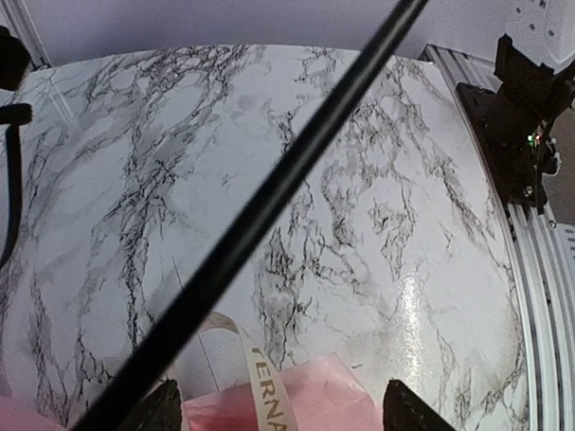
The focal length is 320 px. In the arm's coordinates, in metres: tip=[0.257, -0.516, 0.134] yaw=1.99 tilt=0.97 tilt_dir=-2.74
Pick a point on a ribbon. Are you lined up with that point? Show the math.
Ribbon: pixel (268, 417)
Where the gripper would land, going straight down: (279, 401)
Error right in the picture ≈ -0.005 m
Error up in the picture ≈ -0.008 m
Picture right, in the arm's axes = (cos(yaw), sin(yaw)) = (cos(1.99), sin(1.99)) = (-0.407, 0.913)
Picture up, in the arm's axes = (-sin(yaw), cos(yaw)) = (-0.913, -0.407)
Move = error right · picture right + error up · picture up = -0.005 · (-0.407, 0.913) + (-0.008) · (-0.913, -0.407) = (0.009, -0.001) m
New position = tip + move = (0.257, -0.516) + (0.009, -0.001) = (0.266, -0.517) m
Length of the move = √(0.009² + (-0.001)²) = 0.009 m
Lined up (within 0.02 m)? 0.009 < 0.02, so yes
